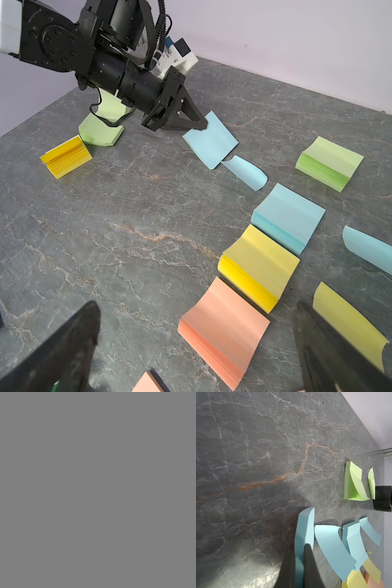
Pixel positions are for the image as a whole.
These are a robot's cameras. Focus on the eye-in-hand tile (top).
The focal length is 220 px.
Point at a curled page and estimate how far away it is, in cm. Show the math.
Pixel: (246, 171)
Edges: (231, 159), (264, 185)
Apparent span = √((264 − 231)² + (185 − 159)²) = 42 px
True span ≈ 7.5 cm
Depth = focal length × true span ÷ apparent span = 220 × 7.5 ÷ 42 = 39.3 cm
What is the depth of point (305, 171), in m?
0.367
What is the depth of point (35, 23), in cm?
21.7
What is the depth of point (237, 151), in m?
0.415
